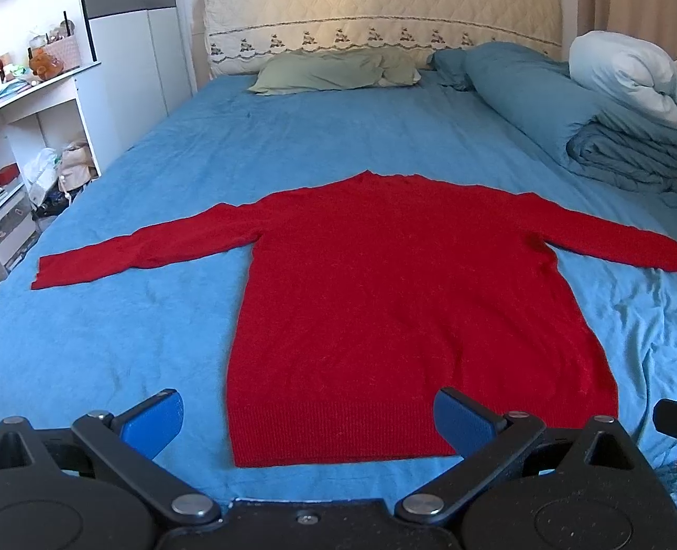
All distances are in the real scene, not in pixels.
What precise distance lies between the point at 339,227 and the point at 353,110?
771mm

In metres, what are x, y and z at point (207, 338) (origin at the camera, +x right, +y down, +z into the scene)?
(-0.134, 0.064, 0.386)

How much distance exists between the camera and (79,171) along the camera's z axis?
112.9 centimetres

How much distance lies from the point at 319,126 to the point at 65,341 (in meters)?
0.847

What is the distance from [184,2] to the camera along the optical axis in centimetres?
160.8

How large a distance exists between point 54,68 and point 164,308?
133.8 cm

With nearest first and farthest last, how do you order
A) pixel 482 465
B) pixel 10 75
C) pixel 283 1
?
pixel 482 465 < pixel 10 75 < pixel 283 1

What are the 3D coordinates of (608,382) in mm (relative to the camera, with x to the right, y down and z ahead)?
(252, 93, 294)

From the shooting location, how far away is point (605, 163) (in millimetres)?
776

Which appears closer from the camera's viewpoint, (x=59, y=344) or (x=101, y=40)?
(x=59, y=344)

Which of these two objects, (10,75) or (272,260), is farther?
(10,75)

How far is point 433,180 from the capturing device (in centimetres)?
70.0

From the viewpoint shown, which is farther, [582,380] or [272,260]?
[272,260]

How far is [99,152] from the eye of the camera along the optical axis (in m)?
1.187

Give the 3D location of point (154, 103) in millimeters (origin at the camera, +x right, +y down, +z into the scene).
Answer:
(-814, -793, 1538)

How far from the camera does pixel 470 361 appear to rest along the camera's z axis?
1.083 ft

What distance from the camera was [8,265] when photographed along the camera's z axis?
3.254ft

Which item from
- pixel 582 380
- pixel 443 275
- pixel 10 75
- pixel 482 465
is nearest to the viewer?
pixel 482 465

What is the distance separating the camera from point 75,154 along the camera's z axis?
1097mm

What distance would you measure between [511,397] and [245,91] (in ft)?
4.980

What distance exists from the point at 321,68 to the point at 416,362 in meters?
1.412

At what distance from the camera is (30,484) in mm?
49

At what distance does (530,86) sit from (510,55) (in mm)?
310
